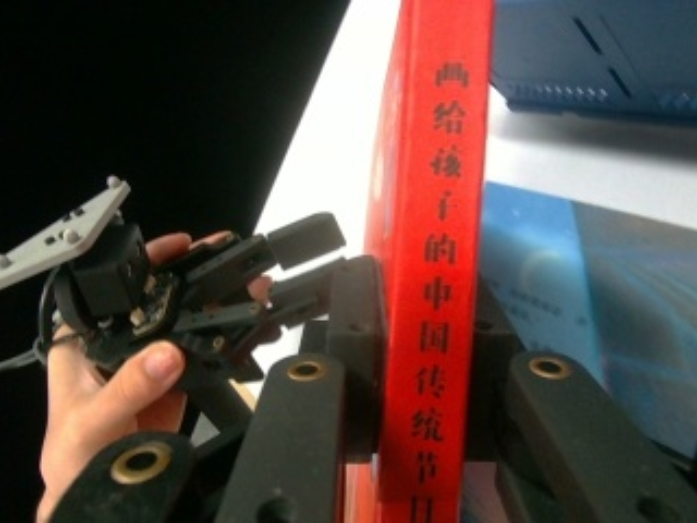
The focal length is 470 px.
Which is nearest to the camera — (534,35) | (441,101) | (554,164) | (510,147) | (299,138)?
(441,101)

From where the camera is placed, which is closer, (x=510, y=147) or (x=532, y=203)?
(x=532, y=203)

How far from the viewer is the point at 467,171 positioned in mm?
69

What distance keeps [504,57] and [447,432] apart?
8.80 inches

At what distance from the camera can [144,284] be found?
251mm

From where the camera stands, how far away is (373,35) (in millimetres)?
439

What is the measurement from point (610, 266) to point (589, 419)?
15.2 centimetres

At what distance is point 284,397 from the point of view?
0.066 metres

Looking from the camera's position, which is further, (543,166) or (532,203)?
(543,166)

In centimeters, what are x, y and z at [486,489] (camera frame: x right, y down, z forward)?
(6.1, 10.0, 20.4)

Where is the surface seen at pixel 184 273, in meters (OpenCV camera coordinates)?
(-0.093, 0.007, 0.270)

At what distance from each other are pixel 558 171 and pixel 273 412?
0.807ft

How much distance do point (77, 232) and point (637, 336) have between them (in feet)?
0.815

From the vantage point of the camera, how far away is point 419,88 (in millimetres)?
69

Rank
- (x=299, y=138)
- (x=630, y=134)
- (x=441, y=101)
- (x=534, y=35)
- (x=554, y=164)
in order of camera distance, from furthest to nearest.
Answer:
(x=299, y=138) → (x=554, y=164) → (x=630, y=134) → (x=534, y=35) → (x=441, y=101)

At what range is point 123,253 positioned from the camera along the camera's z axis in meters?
0.231

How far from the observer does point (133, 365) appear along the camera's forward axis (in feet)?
0.710

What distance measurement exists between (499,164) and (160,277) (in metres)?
0.212

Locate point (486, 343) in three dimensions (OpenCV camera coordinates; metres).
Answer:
(0.023, 0.014, 0.080)

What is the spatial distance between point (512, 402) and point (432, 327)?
0.017 meters

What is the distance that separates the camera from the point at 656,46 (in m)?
0.176

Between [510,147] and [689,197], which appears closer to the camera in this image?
[689,197]

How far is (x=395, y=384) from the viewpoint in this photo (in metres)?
0.072
